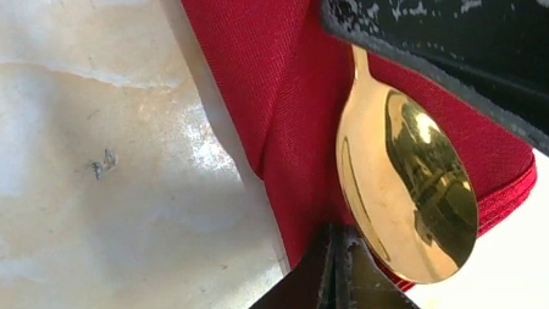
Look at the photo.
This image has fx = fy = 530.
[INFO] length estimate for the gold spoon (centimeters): 5.5
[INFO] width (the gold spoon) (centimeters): 3.1
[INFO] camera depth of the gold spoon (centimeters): 13.4
